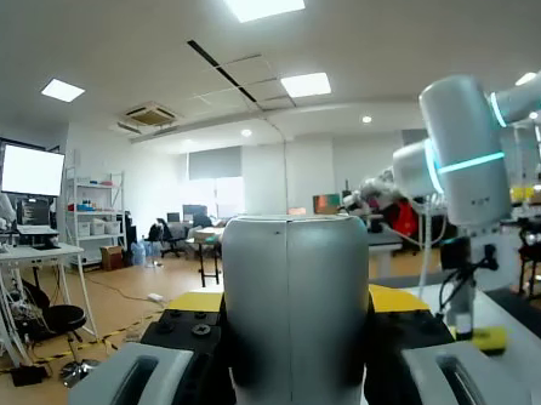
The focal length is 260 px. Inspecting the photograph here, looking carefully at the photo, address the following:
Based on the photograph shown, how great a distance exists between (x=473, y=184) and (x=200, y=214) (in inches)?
202.48

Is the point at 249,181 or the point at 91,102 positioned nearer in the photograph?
the point at 91,102

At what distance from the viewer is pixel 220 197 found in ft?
17.391

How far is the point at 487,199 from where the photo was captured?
8.69 inches

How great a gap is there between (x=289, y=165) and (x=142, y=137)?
122.83 inches

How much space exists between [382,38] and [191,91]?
8.260 feet

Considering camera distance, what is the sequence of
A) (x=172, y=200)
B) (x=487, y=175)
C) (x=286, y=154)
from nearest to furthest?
(x=487, y=175) → (x=286, y=154) → (x=172, y=200)

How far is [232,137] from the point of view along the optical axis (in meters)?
5.016

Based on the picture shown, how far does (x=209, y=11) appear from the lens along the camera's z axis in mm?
1674

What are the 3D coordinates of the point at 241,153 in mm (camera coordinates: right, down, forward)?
(-598, -1003, 5226)

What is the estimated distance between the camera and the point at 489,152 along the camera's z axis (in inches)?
8.48

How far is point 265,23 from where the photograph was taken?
1.906 meters

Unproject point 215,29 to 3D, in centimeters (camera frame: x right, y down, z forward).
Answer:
(-56.2, -156.1, 194.0)

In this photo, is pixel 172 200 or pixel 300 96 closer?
pixel 300 96

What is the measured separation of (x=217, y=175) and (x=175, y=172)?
1.336 metres

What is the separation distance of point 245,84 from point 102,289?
3.300m

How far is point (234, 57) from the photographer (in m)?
2.459

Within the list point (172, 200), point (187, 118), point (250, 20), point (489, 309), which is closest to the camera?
point (489, 309)

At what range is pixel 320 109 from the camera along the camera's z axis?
387.1cm

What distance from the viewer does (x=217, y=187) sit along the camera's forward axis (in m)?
5.324

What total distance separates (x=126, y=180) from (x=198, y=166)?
1621 mm

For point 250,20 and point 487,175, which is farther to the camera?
point 250,20

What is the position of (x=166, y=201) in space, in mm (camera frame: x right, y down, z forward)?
(-2409, 26, 5627)
